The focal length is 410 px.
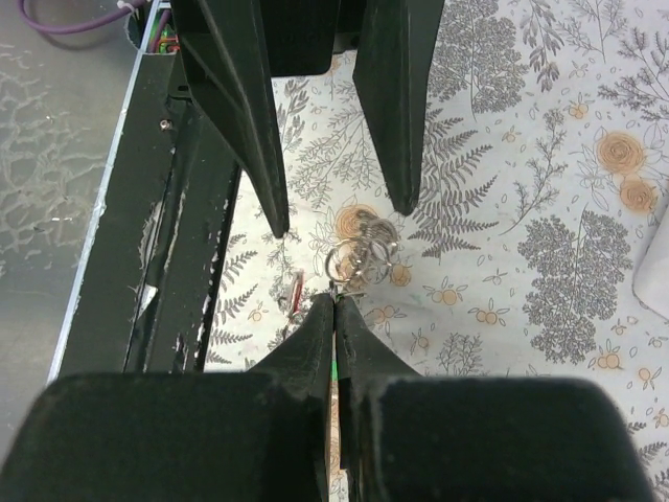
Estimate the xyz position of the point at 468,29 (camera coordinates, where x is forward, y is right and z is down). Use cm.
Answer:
(39.4, 12.7, -21.9)

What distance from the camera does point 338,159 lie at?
1.224 feet

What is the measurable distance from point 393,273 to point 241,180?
16.2 cm

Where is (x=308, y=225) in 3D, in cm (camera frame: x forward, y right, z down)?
(36.0, -2.6, -2.7)

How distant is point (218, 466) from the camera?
0.030 metres

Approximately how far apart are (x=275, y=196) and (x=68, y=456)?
0.342 ft

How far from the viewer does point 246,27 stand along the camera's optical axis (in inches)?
4.50

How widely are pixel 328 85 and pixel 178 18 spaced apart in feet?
0.893

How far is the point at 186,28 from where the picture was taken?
0.465 feet

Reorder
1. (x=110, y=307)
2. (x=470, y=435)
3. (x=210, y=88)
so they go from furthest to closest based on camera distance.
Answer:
(x=110, y=307) → (x=210, y=88) → (x=470, y=435)

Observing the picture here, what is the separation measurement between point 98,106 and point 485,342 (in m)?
0.429

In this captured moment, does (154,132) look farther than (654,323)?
Yes

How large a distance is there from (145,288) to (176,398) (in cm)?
36.1

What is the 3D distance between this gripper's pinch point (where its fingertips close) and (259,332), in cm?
20.8

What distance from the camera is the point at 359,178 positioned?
367mm

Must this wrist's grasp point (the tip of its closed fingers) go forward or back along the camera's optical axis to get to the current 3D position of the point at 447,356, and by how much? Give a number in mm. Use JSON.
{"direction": "forward", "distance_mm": 175}

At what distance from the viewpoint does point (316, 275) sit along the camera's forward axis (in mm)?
349

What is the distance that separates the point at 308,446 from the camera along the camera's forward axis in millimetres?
55

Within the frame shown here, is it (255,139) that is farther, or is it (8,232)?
(8,232)

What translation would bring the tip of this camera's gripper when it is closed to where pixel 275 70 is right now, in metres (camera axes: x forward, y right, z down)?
(0.022, -0.026, -0.097)

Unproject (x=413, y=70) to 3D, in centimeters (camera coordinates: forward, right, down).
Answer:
(13.0, 2.4, -5.9)

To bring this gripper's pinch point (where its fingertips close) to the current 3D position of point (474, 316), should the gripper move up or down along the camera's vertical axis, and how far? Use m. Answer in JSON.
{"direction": "down", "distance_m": 0.030}

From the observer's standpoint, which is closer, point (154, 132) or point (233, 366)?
point (233, 366)

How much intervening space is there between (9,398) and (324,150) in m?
0.347

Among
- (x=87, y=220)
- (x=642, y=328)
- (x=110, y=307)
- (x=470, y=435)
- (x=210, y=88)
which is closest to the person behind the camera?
(x=470, y=435)

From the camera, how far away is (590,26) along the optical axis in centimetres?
38.3

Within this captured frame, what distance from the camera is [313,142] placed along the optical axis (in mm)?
379
